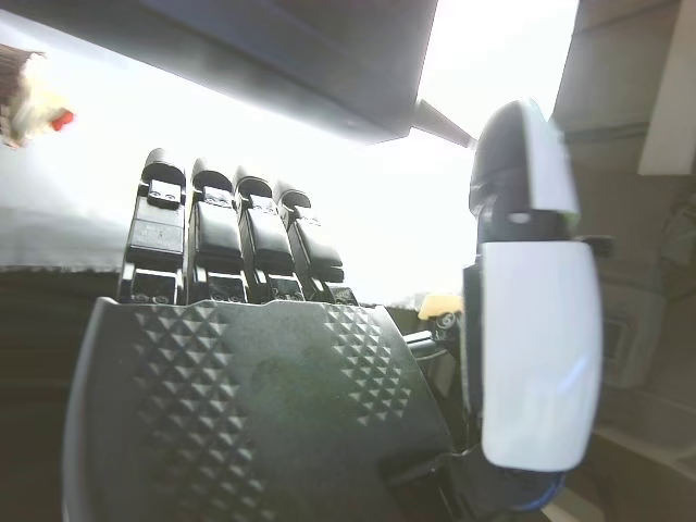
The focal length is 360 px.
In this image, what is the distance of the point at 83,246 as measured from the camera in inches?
14.76

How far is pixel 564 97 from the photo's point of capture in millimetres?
1792

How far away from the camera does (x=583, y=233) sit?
176.2 cm

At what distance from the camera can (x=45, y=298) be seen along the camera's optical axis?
23.71 inches

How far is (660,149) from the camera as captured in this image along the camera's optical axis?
5.076 ft

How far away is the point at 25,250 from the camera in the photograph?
34.6 centimetres

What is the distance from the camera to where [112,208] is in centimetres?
36.6

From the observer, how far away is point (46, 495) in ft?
1.482

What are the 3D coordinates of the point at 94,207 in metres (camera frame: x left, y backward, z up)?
(0.266, -0.356, 0.080)

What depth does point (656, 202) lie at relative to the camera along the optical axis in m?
1.547
